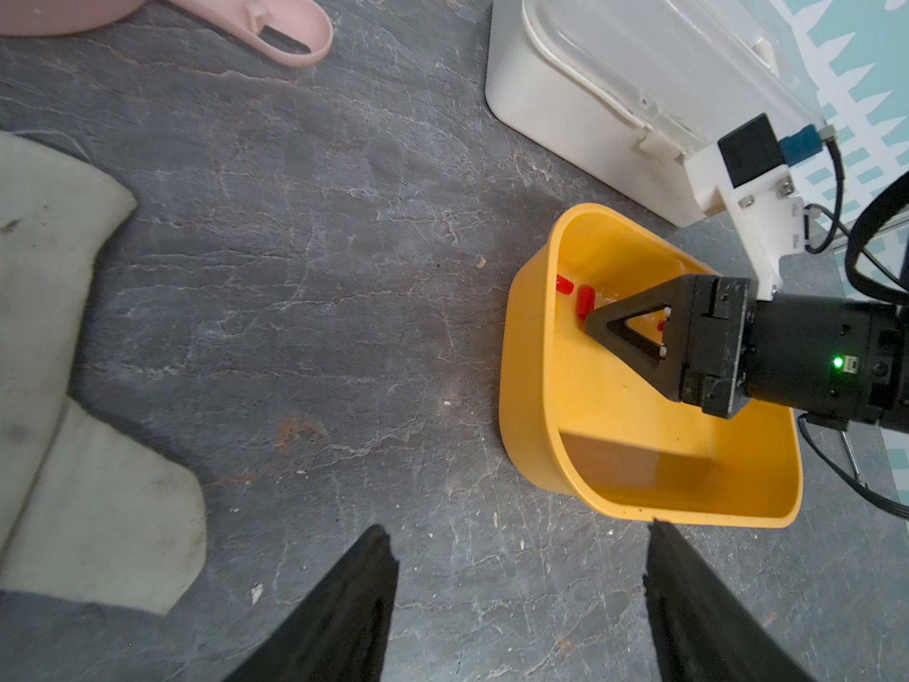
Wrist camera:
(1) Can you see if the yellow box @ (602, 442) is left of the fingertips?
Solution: No
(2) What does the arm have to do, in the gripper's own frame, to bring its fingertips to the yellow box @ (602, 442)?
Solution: Right 62 mm, down 97 mm, forward 143 mm
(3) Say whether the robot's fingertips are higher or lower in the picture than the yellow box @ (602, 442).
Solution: Lower
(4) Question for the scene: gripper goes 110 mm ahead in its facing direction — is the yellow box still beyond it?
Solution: Yes
